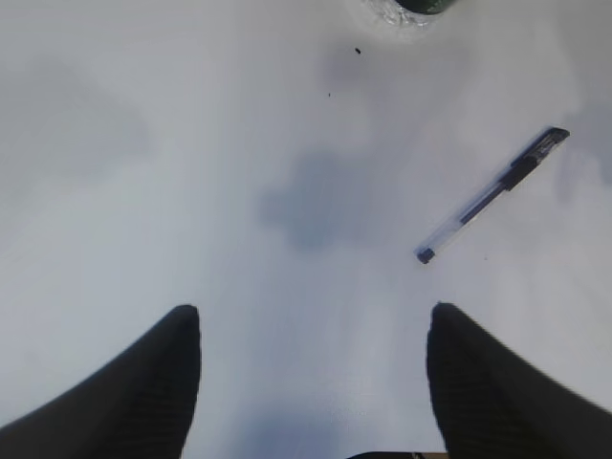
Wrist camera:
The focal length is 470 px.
**Question:** State the lateral offset of the black pen near (556, 136) with respect to the gripper tips. Give it in metres. A rough figure will do.
**Answer:** Maybe 0.18 meters right.

**Question:** How far should I advance the hand so its fingertips are level with the black pen near (556, 136) in metres? A rough figure will do.
**Answer:** It's 0.25 meters.

